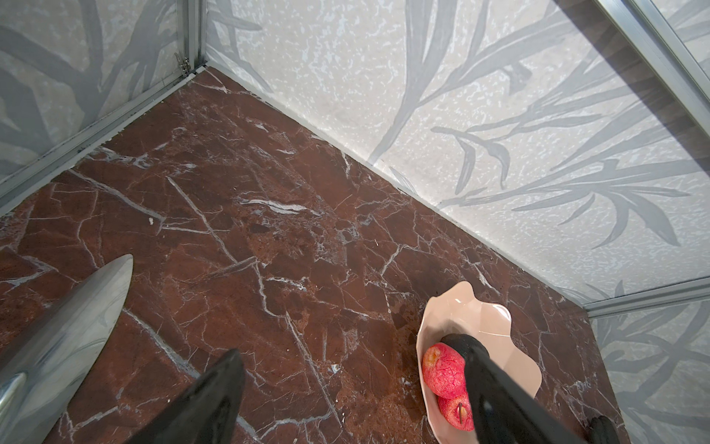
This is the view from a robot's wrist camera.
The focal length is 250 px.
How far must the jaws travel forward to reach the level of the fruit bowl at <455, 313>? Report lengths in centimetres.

Roughly 25.2 centimetres

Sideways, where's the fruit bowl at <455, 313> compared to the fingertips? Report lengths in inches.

Right 7.0 inches

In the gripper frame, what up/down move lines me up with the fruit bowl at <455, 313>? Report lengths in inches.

Down 9.3 inches

